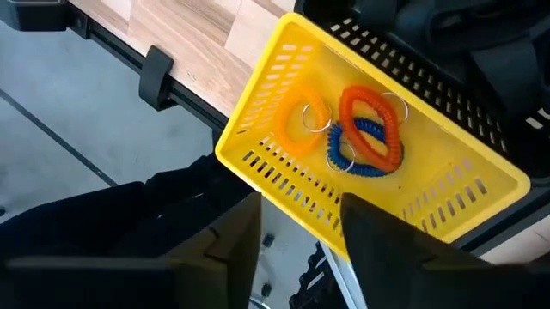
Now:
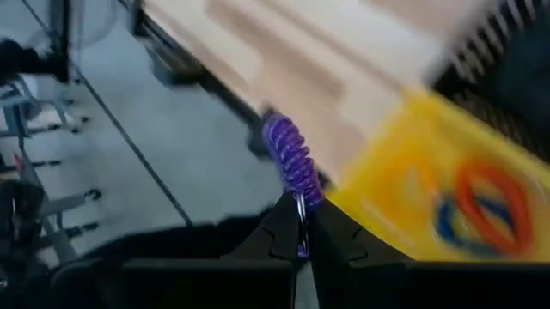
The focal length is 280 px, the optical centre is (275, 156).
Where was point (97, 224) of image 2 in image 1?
[7, 211]
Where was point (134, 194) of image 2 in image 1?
[47, 171]
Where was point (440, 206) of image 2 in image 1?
[331, 136]
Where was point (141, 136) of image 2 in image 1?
[38, 102]
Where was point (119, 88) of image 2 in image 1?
out of view
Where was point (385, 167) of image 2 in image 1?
[279, 104]
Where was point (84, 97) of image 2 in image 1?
out of view
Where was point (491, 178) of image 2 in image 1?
[369, 104]
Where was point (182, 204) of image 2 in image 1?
[108, 173]
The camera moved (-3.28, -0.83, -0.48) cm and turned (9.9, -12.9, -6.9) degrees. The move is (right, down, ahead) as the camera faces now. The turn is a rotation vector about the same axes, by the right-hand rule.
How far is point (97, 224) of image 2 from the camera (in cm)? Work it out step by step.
Match in image 1: (7, 211)
Lens distortion: small
Corrected for the turn = (7, 211) rotated by (-9.9, 12.9, 6.9) degrees = (95, 224)
Parallax in x = 95 - 97 = -2 px, too small to triangulate
Depth by eye ≈ 330.2 cm
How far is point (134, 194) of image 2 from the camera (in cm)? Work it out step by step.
Match in image 1: (47, 171)
Lens distortion: small
Corrected for the turn = (47, 171) rotated by (-9.9, 12.9, 6.9) degrees = (132, 194)
Parallax in x = 132 - 134 = -2 px, too small to triangulate
Depth by eye ≈ 252.5 cm
